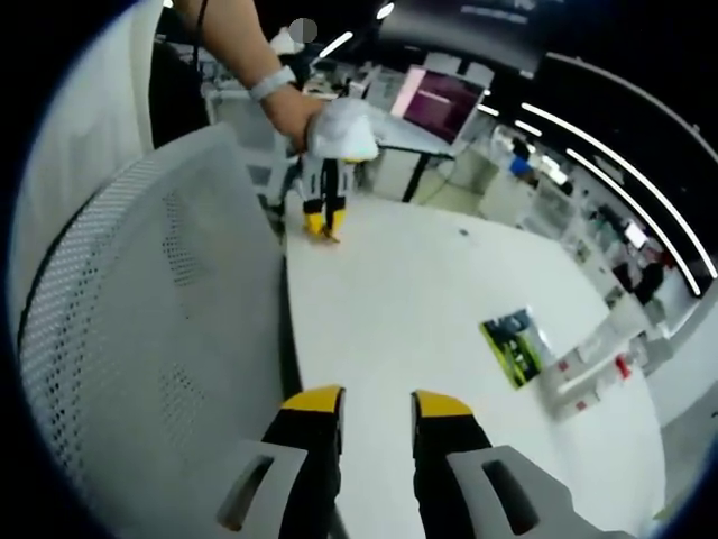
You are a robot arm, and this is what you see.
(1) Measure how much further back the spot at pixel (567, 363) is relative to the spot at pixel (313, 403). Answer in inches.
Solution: about 5.9 inches
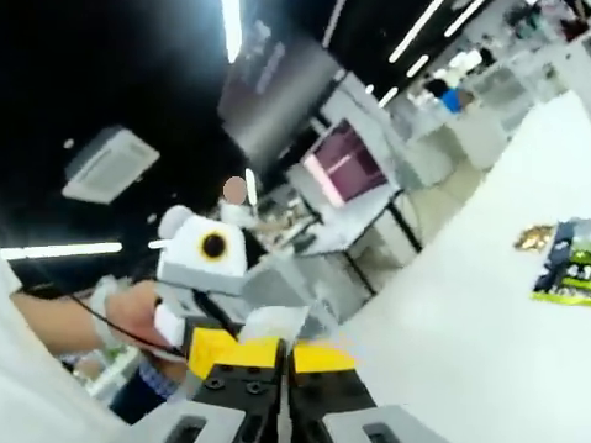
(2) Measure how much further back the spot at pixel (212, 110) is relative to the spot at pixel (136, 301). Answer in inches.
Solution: about 108.8 inches
